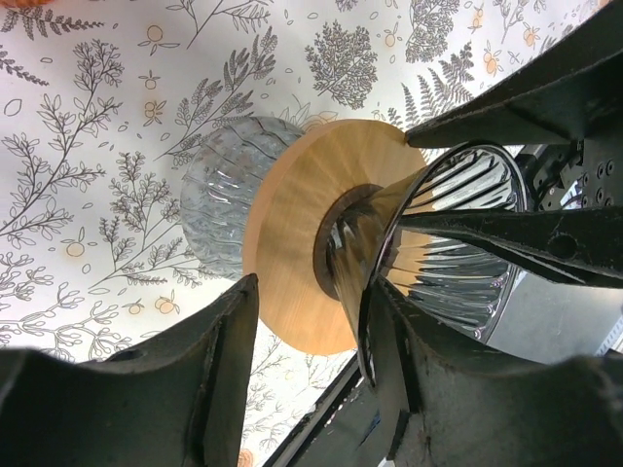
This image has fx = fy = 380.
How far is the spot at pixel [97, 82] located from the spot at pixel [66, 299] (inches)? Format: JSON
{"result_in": 5.1}
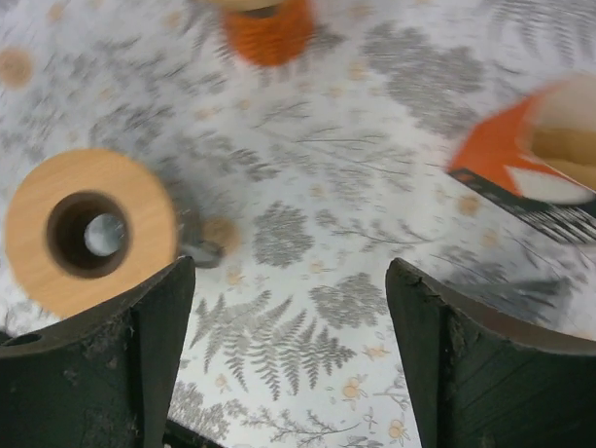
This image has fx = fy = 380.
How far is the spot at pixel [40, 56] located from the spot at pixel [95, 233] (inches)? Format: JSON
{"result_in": 8.5}
